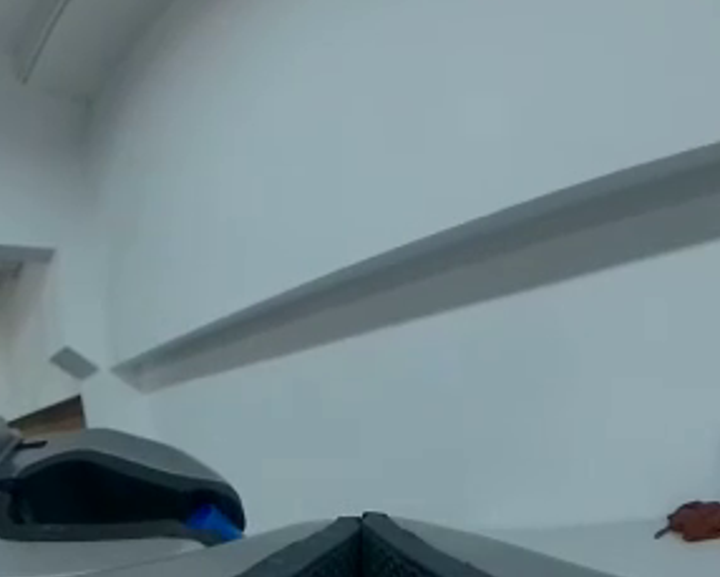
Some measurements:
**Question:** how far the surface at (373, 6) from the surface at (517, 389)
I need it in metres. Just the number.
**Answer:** 0.852

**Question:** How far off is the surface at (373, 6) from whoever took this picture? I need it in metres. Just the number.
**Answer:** 0.744

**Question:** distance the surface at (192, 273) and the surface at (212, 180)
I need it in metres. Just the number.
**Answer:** 0.260

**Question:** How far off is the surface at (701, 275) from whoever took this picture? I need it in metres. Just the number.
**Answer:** 0.530

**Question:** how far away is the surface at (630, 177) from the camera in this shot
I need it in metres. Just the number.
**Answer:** 0.539

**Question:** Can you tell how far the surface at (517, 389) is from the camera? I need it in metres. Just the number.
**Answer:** 0.678

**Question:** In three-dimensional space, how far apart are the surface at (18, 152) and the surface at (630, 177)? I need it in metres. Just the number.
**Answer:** 2.132

